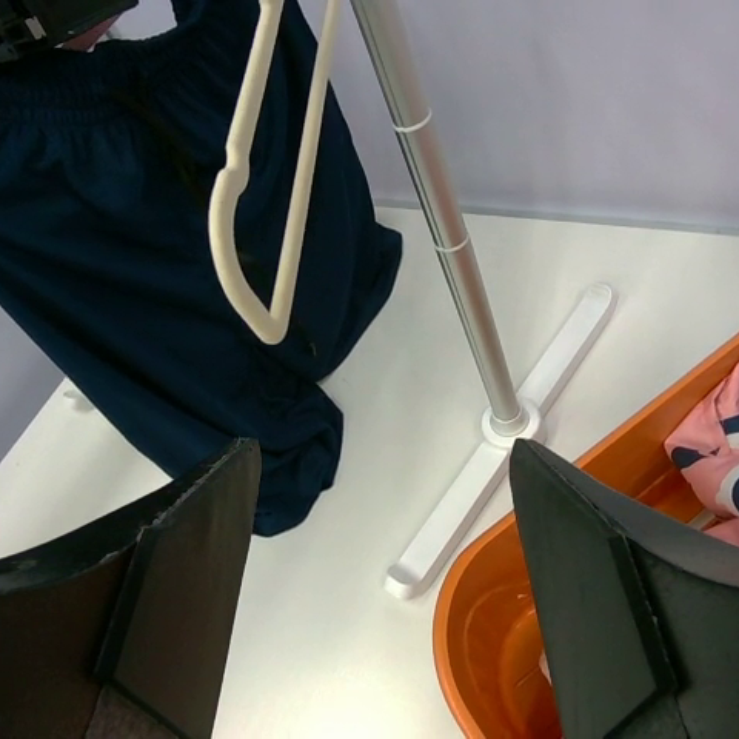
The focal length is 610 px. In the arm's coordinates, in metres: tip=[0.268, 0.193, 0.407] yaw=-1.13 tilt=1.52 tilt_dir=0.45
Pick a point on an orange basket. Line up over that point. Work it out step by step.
Orange basket: at (487, 638)
Spot straight below the gripper: (538, 705)
Offset right in the image ≈ -0.021 m
Offset up in the image ≈ 0.030 m
Image right, in the arm's axes = (cos(yaw), sin(yaw)) = (cos(-1.13), sin(-1.13)) = (0.427, -0.904)
Image up, in the arm's axes = (-sin(yaw), cos(yaw)) = (0.904, 0.427)
Move = offset right × image right + offset up × image up = -0.021 × (0.427, -0.904) + 0.030 × (0.904, 0.427) = (0.018, 0.032) m
Goal = tip + move = (0.268, 0.193) + (0.018, 0.032) = (0.286, 0.225) m
Distance to move = √(0.018² + 0.032²) = 0.037 m
Already lined up (within 0.02 m)? 0.037 ≥ 0.02, so no
